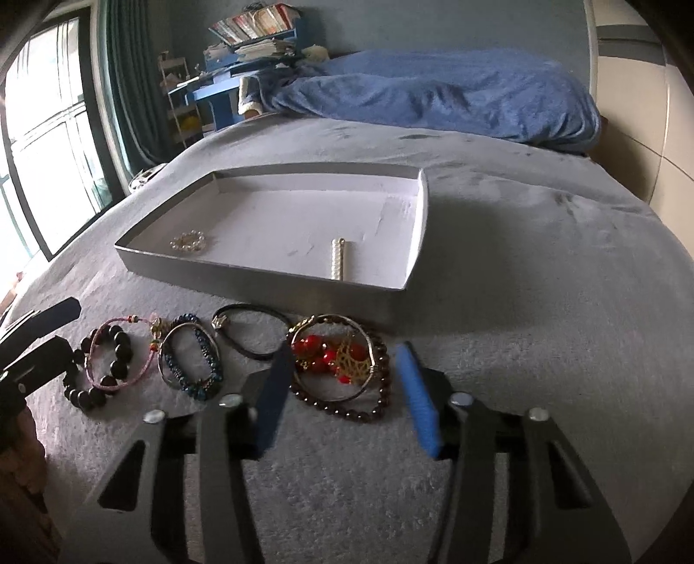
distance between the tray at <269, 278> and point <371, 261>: 9 centimeters
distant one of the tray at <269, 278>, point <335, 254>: point <335, 254>
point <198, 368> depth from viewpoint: 14 centimeters
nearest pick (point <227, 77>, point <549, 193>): point <549, 193>
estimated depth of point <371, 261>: 20 centimeters
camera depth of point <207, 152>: 58 centimeters
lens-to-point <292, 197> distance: 30 centimeters
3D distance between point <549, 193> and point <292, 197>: 38 centimeters
